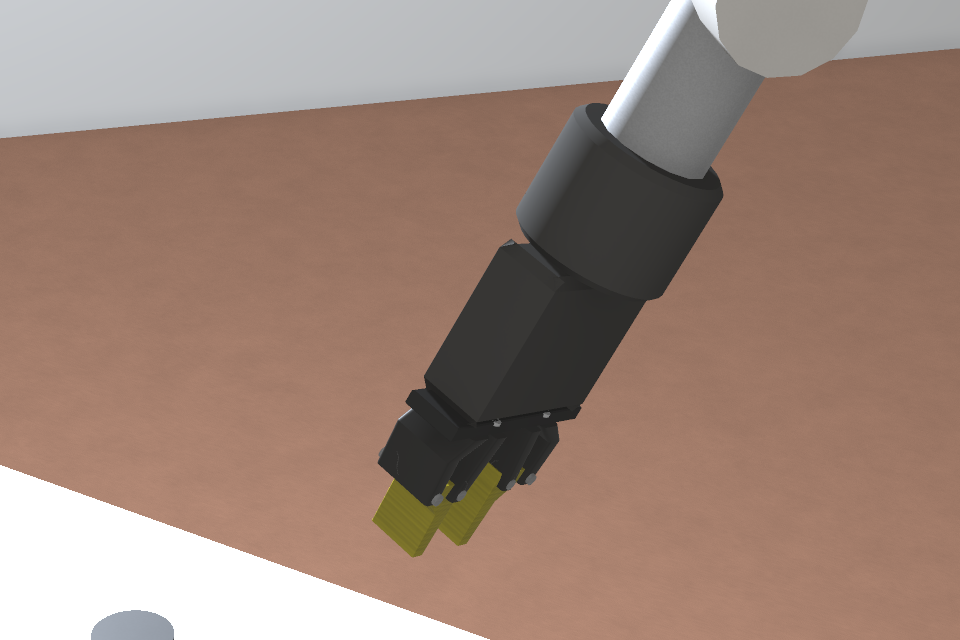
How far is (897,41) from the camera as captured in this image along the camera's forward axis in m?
4.57

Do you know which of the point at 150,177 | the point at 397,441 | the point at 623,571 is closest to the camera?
the point at 397,441

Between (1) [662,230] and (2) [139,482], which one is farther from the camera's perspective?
(2) [139,482]

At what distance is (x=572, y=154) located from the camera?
795 mm

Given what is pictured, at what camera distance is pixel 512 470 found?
0.86 metres

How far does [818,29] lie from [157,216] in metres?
3.14

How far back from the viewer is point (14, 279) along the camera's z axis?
3629mm

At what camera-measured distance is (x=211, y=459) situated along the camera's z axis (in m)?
3.20

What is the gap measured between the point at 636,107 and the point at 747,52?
4.5cm

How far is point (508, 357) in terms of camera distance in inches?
31.55

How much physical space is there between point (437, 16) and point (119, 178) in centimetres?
67.0

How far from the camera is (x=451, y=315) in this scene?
3.58 m

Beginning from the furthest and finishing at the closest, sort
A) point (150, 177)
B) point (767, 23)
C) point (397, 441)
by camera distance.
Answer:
point (150, 177)
point (397, 441)
point (767, 23)

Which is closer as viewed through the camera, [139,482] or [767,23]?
[767,23]

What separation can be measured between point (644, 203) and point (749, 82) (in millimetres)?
53

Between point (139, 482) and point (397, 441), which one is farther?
point (139, 482)

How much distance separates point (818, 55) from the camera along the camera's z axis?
772 millimetres

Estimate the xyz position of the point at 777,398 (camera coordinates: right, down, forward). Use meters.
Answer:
(0.428, 0.113, 3.403)

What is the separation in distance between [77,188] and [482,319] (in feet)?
10.47

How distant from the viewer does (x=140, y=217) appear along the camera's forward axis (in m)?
3.83

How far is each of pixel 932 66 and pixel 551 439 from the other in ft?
12.46

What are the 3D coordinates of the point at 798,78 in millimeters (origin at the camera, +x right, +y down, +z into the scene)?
(600, -455, 4458)

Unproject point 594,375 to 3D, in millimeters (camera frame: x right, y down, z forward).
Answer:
(42, 20, 863)
